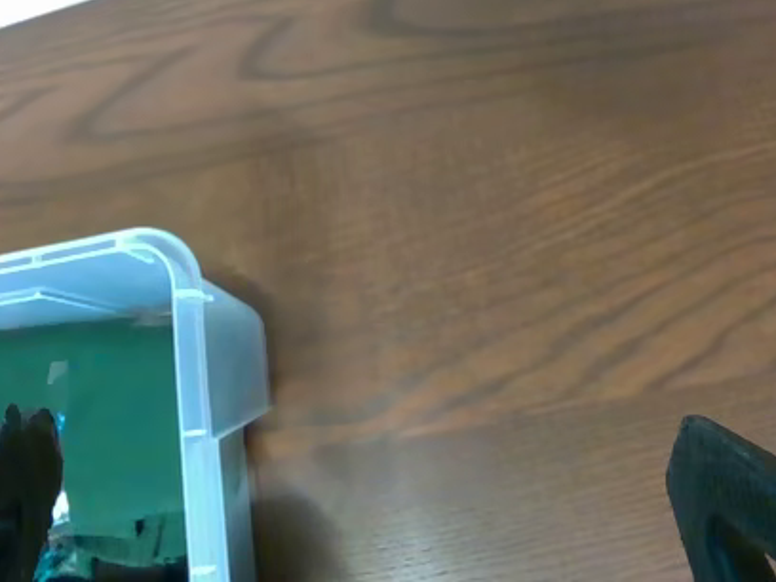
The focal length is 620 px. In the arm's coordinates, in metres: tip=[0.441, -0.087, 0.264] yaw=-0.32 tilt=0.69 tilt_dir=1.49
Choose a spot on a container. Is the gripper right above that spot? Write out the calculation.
Container: pixel (122, 274)
Going straight down, the gripper lands at: (459, 409)
Gap right in the image ≈ -0.152 m
Gap up in the image ≈ 0.064 m
Image right, in the arm's axes = (cos(yaw), sin(yaw)) = (cos(-0.32), sin(-0.32)) = (0.949, -0.315)
Image up, in the arm's axes = (-sin(yaw), cos(yaw)) = (0.315, 0.949)
Move = gap right * image right + gap up * image up = -0.152 * (0.949, -0.315) + 0.064 * (0.315, 0.949) = (-0.124, 0.109) m
Goal = tip + move = (0.441, -0.087) + (-0.124, 0.109) = (0.317, 0.022) m
Distance to move = sqrt((-0.124)^2 + 0.109^2) = 0.165 m
Lined up (within 0.02 m)? 0.165 >= 0.02, so no
